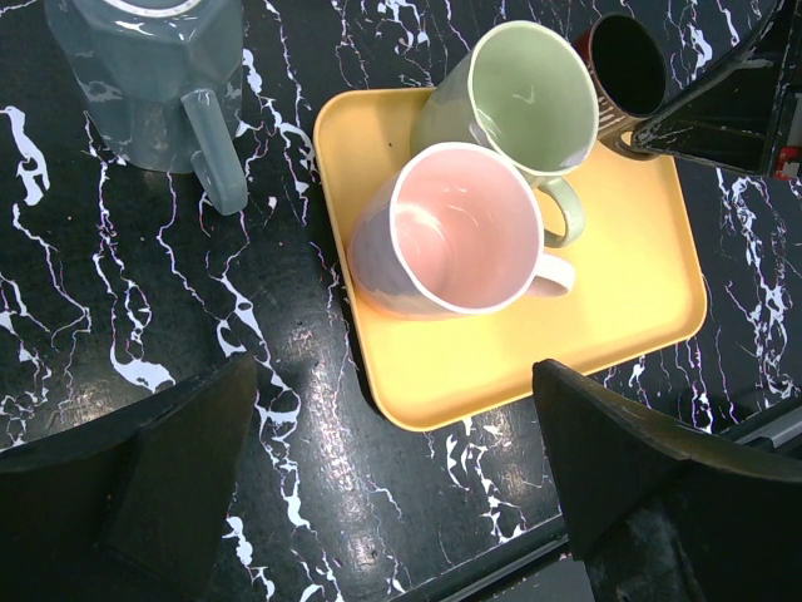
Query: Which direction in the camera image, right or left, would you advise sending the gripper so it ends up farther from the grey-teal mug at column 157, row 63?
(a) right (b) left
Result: a
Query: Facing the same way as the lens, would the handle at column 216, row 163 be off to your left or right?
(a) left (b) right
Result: a
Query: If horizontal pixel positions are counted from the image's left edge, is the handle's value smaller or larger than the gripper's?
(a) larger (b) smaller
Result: b
